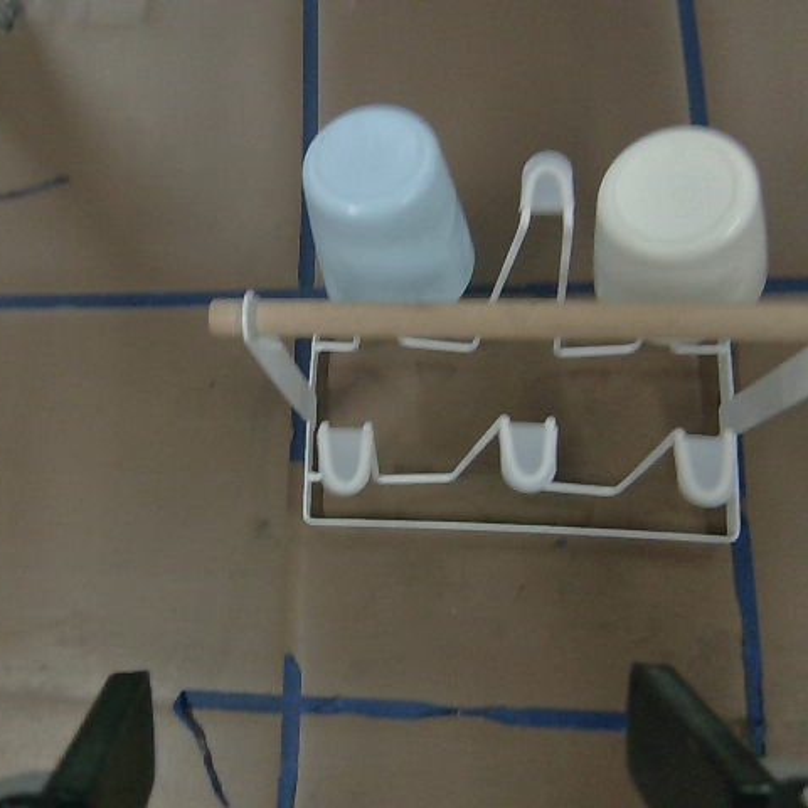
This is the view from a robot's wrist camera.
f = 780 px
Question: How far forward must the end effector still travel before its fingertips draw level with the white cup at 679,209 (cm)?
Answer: 15.8 cm

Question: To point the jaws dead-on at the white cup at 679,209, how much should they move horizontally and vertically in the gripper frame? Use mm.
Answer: 124 mm right and 117 mm up

